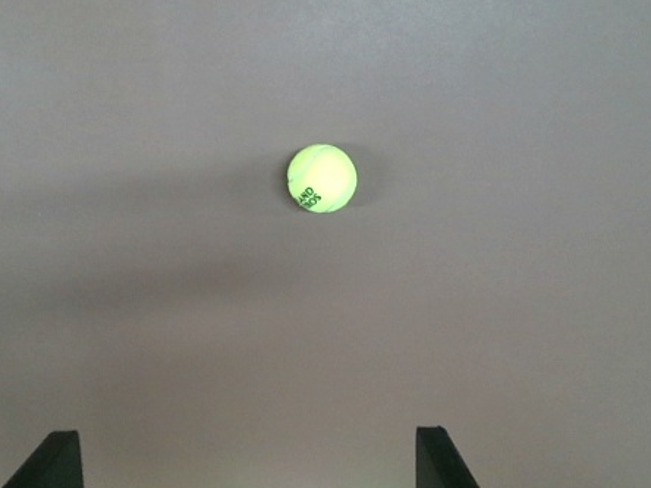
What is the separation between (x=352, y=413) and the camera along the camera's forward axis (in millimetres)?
678

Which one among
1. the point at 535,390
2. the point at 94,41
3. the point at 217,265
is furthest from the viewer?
the point at 535,390

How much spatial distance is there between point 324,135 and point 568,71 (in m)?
0.251

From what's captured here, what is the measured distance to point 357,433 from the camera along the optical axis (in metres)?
0.686

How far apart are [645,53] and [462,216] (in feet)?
0.781

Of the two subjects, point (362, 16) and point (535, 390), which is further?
point (535, 390)

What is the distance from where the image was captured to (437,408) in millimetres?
680

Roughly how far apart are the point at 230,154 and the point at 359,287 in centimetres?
20.2

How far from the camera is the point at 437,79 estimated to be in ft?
1.888

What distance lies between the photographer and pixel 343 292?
635 millimetres

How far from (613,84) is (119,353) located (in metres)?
0.605

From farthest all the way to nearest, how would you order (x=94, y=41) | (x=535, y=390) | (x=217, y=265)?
(x=535, y=390) > (x=217, y=265) > (x=94, y=41)

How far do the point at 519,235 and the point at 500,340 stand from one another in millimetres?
124

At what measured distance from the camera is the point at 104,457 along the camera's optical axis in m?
0.683

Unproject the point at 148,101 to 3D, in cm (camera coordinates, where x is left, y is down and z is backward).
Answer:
(18.1, -14.6, -56.7)

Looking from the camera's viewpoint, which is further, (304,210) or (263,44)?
(304,210)

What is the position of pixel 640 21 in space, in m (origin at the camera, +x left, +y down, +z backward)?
(-0.308, -0.219, -0.569)

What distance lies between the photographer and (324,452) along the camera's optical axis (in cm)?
69.1

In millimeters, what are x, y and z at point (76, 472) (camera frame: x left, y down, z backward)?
(67, 61, -148)

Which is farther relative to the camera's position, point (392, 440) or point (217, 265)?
point (392, 440)

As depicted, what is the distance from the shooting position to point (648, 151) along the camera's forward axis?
0.605m

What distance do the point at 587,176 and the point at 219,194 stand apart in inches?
15.25

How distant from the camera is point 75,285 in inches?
24.35
